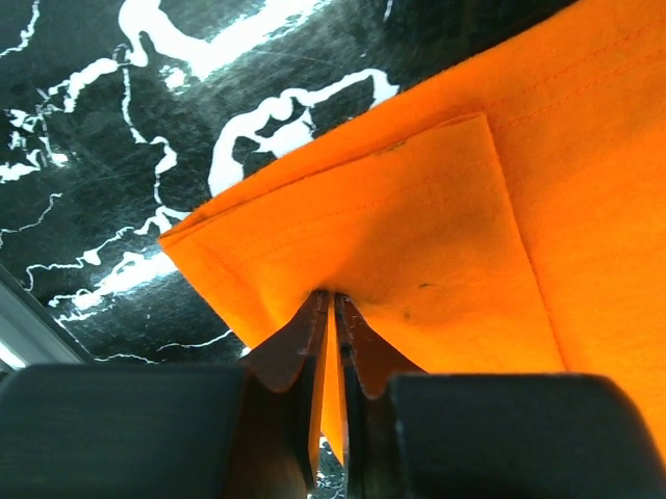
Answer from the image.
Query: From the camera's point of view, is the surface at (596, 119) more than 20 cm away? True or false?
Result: false
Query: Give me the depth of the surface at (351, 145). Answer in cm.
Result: 11.9 cm
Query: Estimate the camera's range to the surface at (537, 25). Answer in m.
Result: 0.097 m
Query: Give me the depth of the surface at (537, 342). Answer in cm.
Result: 14.6 cm
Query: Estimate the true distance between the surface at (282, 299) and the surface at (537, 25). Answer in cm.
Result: 11.2 cm
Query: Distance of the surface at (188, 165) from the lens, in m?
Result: 0.132 m
